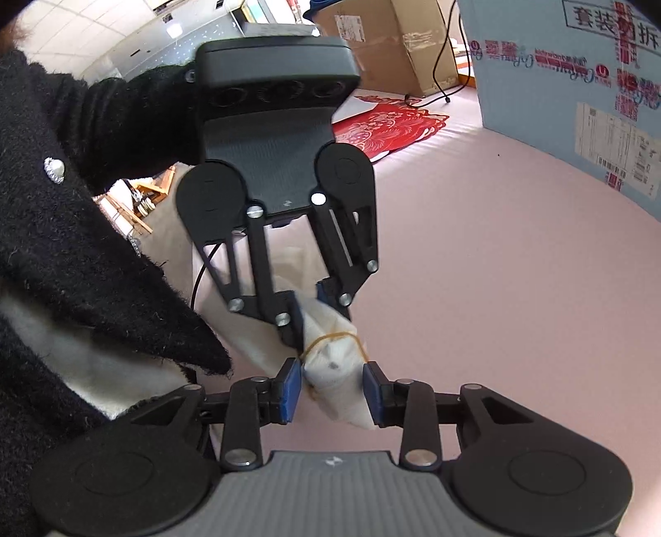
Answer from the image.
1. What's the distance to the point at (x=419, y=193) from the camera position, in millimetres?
about 356 millimetres
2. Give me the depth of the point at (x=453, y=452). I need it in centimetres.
about 16.7 centimetres
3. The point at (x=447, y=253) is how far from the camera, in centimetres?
about 28.5 centimetres
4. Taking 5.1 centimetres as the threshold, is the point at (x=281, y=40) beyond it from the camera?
yes
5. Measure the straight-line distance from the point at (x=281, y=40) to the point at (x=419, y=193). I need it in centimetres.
about 29.8 centimetres
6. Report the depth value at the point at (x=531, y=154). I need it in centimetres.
about 33.2 centimetres
